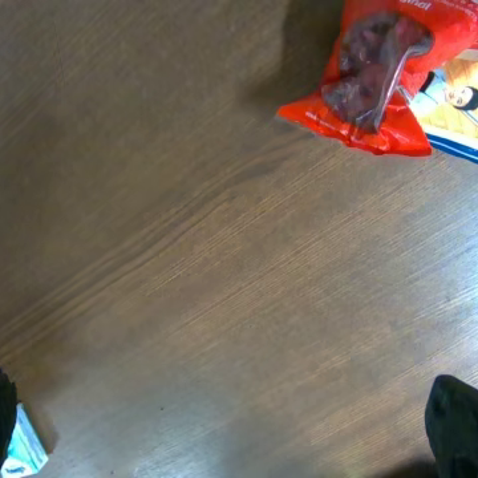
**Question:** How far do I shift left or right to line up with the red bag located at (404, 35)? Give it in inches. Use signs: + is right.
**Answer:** 4.4

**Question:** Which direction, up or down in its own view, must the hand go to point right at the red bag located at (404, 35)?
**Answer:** up

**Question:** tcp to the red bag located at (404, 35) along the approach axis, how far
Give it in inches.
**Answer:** 8.6

